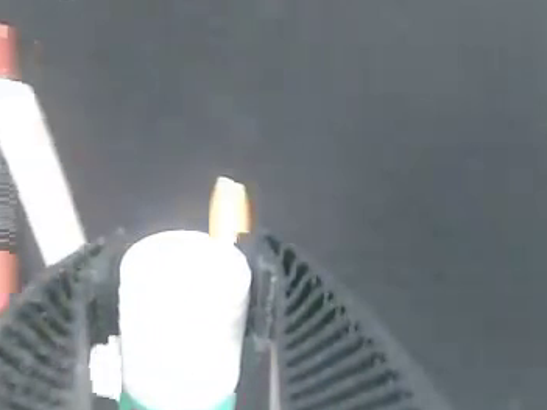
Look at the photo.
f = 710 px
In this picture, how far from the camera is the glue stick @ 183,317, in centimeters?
11.1 centimeters

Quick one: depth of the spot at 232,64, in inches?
13.1 inches

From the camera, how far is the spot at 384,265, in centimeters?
34.8 centimeters

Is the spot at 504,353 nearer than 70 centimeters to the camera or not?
yes

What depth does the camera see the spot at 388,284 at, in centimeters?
34.9 centimeters

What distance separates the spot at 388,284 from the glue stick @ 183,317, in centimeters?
24.8 centimeters

